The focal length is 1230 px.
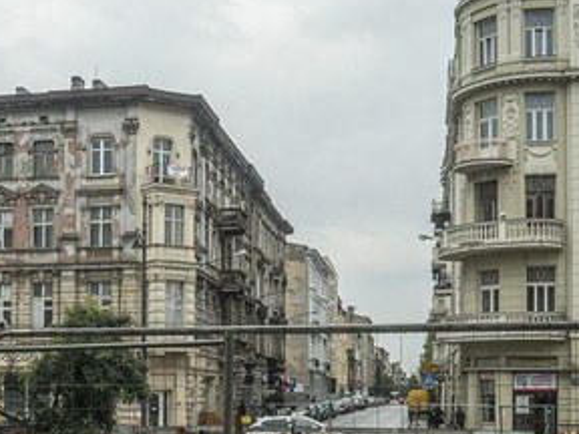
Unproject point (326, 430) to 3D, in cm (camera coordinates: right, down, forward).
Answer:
(35, 201, 1159)

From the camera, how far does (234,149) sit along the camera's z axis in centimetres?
6619

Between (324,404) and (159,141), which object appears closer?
(324,404)

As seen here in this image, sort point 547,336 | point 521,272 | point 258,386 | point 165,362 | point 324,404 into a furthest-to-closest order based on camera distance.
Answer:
1. point 521,272
2. point 324,404
3. point 258,386
4. point 165,362
5. point 547,336

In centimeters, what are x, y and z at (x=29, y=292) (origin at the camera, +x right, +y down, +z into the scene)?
(-1147, 333, 5339)

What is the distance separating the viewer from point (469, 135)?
48.0m

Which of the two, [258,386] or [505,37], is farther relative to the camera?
[505,37]

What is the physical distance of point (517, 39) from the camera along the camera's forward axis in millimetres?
46553

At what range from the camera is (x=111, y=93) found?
52.8 metres

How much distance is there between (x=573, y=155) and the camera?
46.0m

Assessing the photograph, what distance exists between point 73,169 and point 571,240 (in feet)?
70.4

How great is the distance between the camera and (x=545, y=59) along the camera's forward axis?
46342mm

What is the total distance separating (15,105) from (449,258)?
20.8 m

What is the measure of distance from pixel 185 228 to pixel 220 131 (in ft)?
28.2

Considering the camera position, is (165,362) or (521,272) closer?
(165,362)

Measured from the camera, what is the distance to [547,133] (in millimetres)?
46549

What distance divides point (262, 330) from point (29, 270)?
1850 inches

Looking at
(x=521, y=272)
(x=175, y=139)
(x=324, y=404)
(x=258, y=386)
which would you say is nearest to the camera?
(x=258, y=386)

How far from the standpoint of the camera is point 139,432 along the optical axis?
10.9m

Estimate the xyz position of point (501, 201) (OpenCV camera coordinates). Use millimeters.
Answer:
(7907, -561, 46710)

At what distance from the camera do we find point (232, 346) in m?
8.60

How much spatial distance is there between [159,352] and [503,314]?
36.8 metres

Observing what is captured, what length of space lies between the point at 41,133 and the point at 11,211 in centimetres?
375
